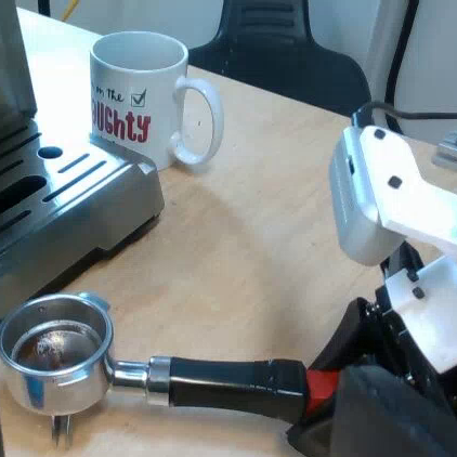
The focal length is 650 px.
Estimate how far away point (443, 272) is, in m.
0.293
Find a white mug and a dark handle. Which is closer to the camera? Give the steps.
White mug: at (142, 98), depth: about 52.5 cm
Dark handle: at (223, 382), depth: about 34.1 cm
Compare the depths: 34.1 < 52.5
Closer to the camera: dark handle
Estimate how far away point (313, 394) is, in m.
0.336
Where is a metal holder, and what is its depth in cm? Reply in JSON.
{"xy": [55, 352], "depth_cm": 35.0}
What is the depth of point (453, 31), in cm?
128.3
